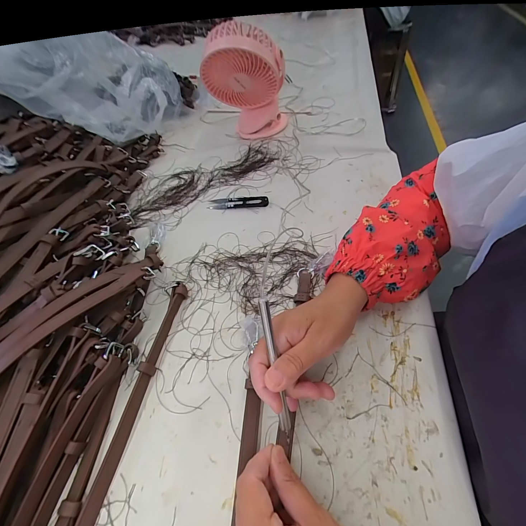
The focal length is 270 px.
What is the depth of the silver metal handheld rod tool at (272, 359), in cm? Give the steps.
Opposite edges: (262, 297), (286, 435)
True span across the view ≈ 12.5 cm
Span in the image = √((286 - 262)² + (435 - 297)²) = 140 px
Distance from the camera = focal length × true span / span in the image = 270 × 12.5 / 140 = 24.1 cm
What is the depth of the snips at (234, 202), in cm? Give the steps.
Opposite edges: (209, 204), (268, 201)
True span across the view ≈ 10.2 cm
Span in the image = √((268 - 209)² + (204 - 201)²) = 59 px
Distance from the camera = focal length × true span / span in the image = 270 × 10.2 / 59 = 46.7 cm
